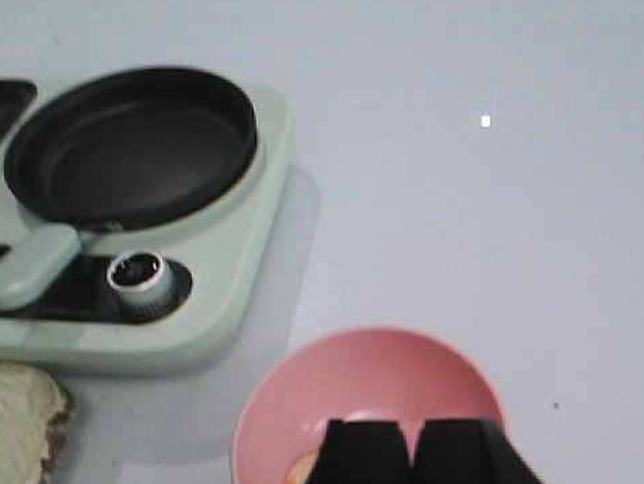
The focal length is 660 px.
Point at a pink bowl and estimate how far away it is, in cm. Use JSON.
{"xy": [359, 373], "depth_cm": 36.8}
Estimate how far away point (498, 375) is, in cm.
40.0
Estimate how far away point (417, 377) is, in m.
0.365
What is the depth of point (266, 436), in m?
0.339
